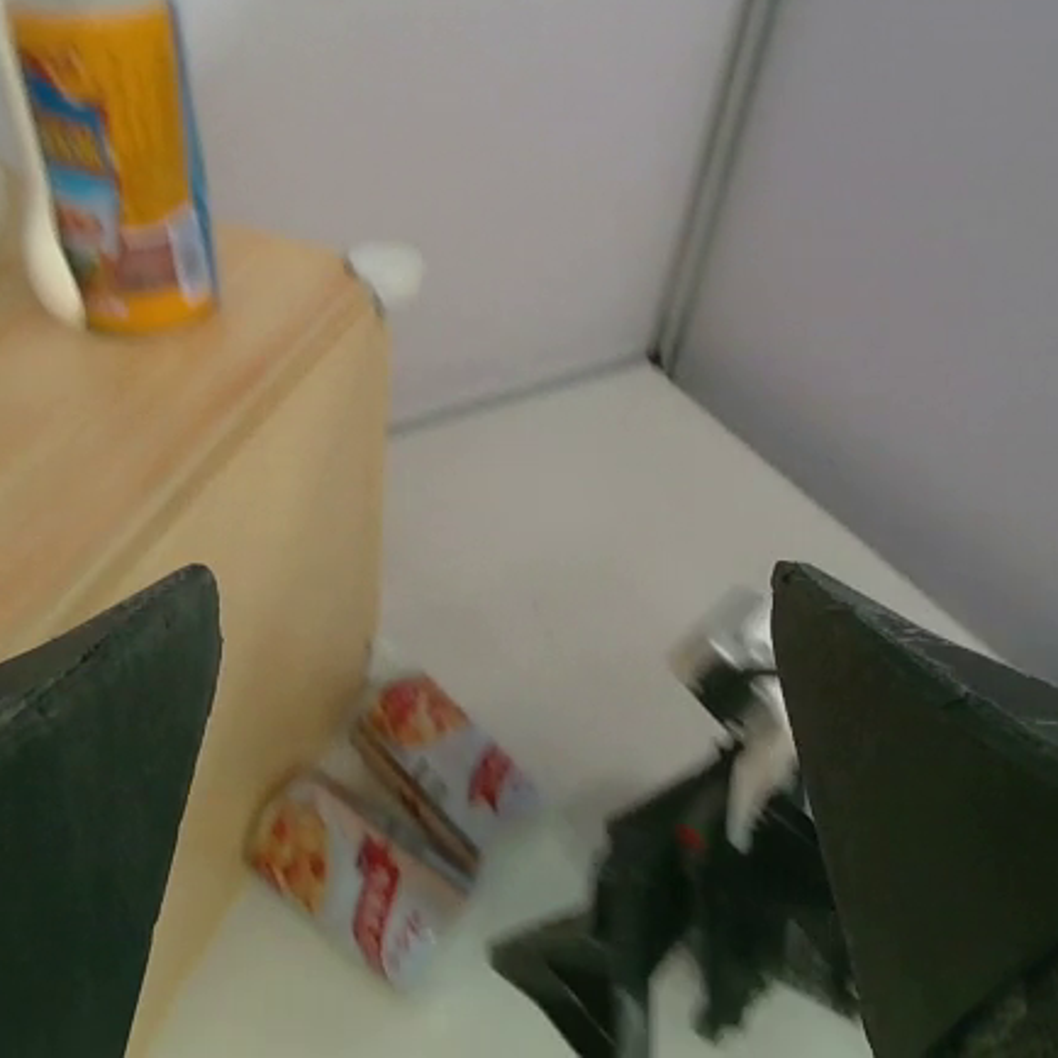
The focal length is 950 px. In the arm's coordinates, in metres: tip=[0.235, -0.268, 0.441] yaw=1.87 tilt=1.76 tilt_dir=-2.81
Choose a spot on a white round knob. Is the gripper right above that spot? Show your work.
White round knob: pixel (388, 266)
Where the gripper would land: (428, 941)
Gap right in the picture ≈ -0.039 m
Gap up in the picture ≈ 0.322 m
Picture right, in the arm's axes = (cos(yaw), sin(yaw)) = (cos(1.87), sin(1.87)) = (-0.295, 0.956)
Picture up, in the arm's axes = (-sin(yaw), cos(yaw)) = (-0.956, -0.295)
Move = gap right × picture right + gap up × picture up = -0.039 × (-0.295, 0.956) + 0.322 × (-0.956, -0.295) = (-0.296, -0.132) m
Target = tip + move = (0.235, -0.268) + (-0.296, -0.132) = (-0.061, -0.400) m
Length of the move = √((-0.296)² + (-0.132)²) = 0.324 m
Lined up (within 0.02 m)? 0.324 ≥ 0.02, so no
